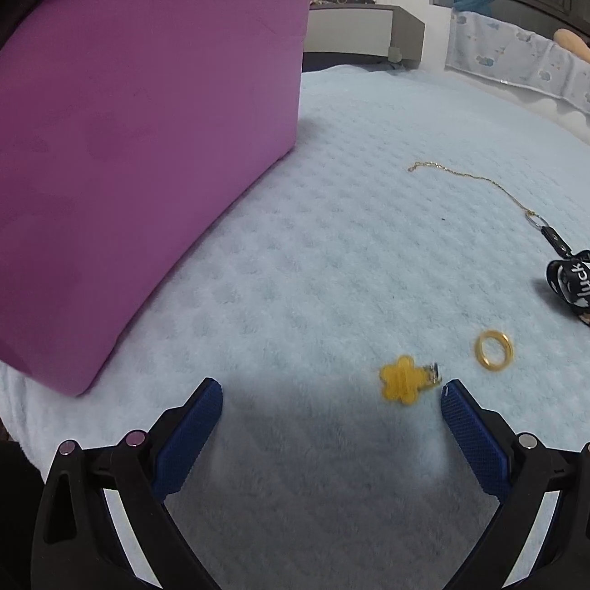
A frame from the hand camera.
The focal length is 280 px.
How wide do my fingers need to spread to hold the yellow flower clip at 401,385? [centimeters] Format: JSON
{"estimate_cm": 2.3}
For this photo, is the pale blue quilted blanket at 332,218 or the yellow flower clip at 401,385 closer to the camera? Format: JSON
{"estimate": "yellow flower clip"}
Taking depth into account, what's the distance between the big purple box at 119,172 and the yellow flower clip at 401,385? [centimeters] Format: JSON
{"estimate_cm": 15.2}
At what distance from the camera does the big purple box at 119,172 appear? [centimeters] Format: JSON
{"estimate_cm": 8.2}
